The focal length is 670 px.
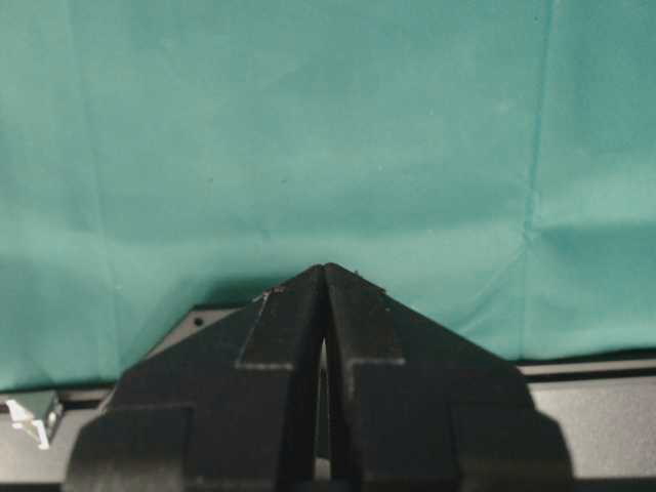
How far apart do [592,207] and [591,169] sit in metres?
0.023

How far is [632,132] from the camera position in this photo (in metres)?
0.362

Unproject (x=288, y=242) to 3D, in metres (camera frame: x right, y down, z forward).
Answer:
(-0.020, -0.008, 0.376)

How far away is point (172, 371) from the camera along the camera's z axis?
0.319 feet

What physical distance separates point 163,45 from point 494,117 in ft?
0.574

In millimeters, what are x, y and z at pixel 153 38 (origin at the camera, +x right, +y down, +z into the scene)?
(-85, -108, 331)

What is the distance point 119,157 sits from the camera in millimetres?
353

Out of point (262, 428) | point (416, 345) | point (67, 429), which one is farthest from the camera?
point (67, 429)

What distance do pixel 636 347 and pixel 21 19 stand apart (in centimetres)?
39.6

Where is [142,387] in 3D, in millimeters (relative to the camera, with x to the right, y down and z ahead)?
(-25, 18, 92)

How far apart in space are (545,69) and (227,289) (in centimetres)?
21.1

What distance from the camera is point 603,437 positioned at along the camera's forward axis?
0.445m

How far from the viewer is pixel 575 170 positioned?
369 millimetres

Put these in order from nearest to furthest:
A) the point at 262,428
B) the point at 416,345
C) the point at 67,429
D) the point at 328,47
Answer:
1. the point at 262,428
2. the point at 416,345
3. the point at 328,47
4. the point at 67,429

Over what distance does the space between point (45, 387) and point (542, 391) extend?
1.016ft

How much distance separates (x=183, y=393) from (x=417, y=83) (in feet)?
0.935

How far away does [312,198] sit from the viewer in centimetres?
36.7

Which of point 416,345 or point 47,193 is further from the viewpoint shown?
point 47,193

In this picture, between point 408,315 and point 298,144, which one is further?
point 298,144

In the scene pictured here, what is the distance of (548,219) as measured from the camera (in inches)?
14.93

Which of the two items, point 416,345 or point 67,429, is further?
point 67,429

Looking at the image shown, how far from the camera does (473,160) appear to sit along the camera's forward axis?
0.363 meters

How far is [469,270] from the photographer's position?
389 millimetres
